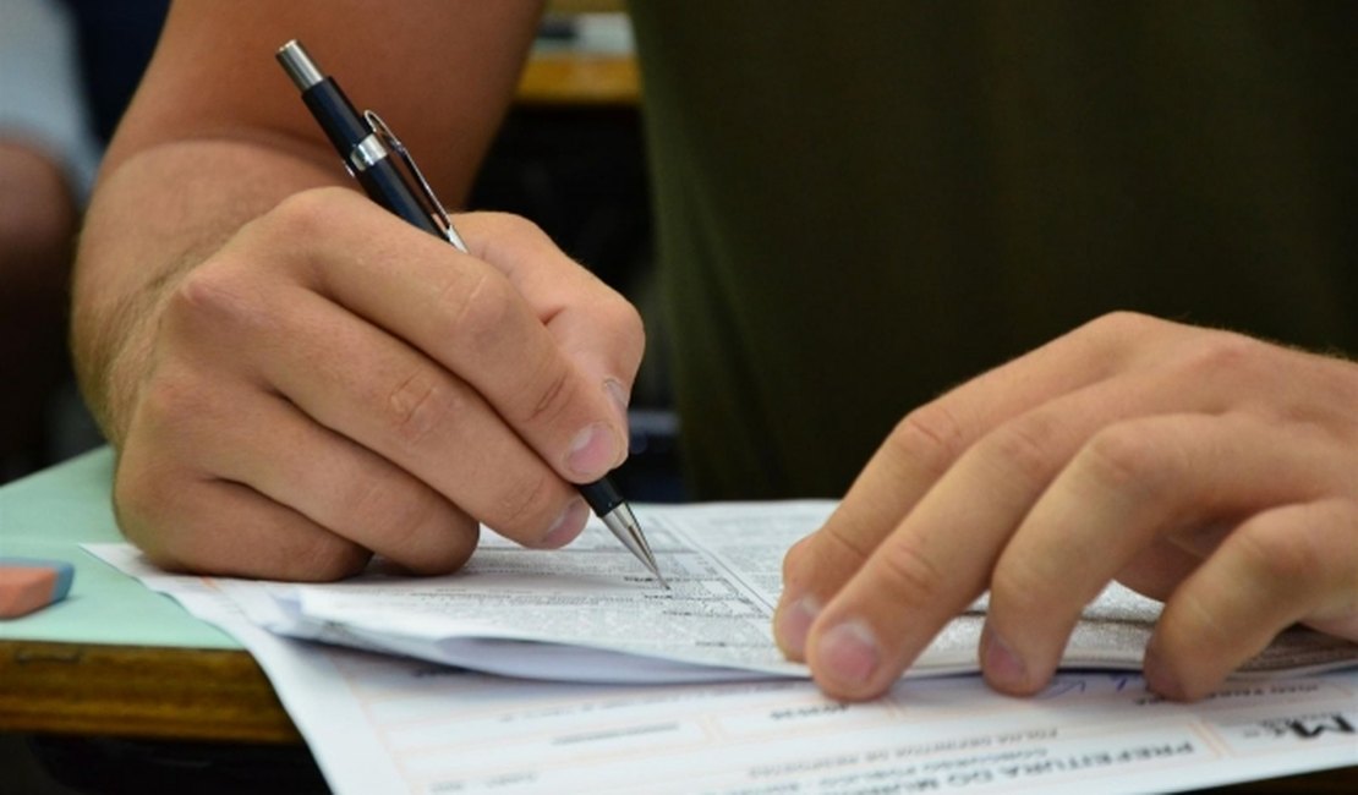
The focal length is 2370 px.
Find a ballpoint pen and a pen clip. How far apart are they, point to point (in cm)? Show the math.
Ballpoint pen: at (425, 214), depth ≈ 47.1 cm
Pen clip: at (419, 176), depth ≈ 48.1 cm
Offset in the image plane ≈ 0.9 cm
Depth offset = 48.1 − 47.1 = 1.0 cm
Distance = √(offset in the image plane² + depth offset²) = √(0.9² + 1.0²) = 1.3 cm
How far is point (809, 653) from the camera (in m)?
0.40
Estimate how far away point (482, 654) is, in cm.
39.4
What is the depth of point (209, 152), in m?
0.62
